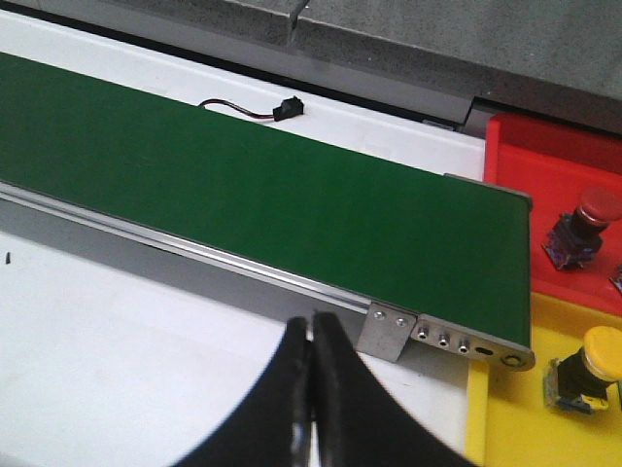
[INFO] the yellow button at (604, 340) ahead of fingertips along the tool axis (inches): 7.0
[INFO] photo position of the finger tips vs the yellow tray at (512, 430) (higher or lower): higher
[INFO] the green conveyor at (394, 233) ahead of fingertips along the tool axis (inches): 9.9
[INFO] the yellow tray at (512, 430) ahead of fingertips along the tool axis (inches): 7.1
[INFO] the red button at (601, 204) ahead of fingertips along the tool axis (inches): 11.5
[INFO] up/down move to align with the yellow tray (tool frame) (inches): down 7.7
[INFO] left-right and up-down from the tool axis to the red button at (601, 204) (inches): right 9.6 / down 2.3
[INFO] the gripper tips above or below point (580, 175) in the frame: below
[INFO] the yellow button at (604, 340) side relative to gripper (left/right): right
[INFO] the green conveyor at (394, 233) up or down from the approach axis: down
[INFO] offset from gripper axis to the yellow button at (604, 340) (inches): right 7.6 / down 4.6
